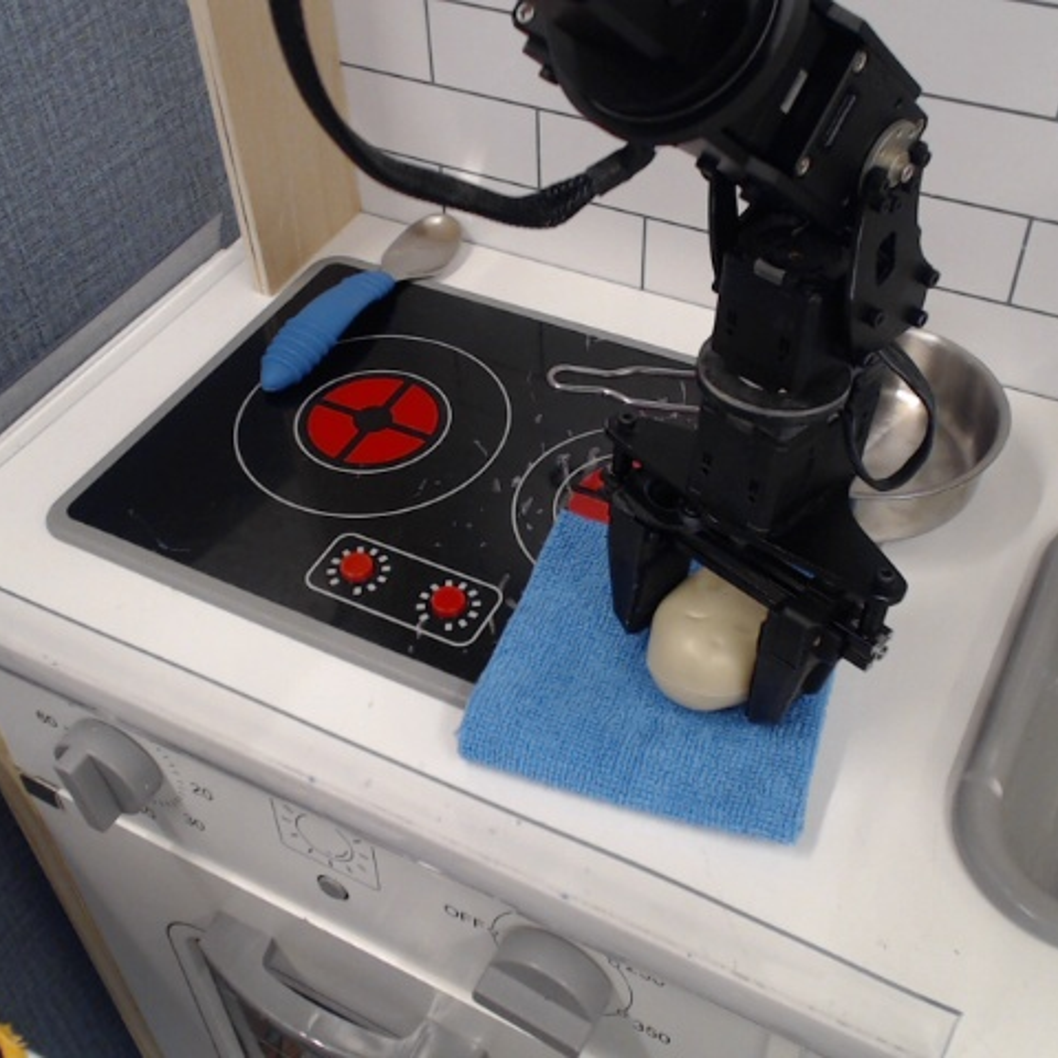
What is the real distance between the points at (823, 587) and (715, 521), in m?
0.03
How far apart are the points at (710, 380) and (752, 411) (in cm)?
1.4
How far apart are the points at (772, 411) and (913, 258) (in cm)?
4.9
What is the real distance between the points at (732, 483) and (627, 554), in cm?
5.5
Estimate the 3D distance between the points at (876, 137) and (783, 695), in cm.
16.2
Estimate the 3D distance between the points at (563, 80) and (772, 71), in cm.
4.1
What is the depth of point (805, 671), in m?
0.37
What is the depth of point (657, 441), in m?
0.39
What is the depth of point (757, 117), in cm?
26.0
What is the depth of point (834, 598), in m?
0.36
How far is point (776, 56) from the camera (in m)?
0.23
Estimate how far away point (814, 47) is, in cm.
26.3
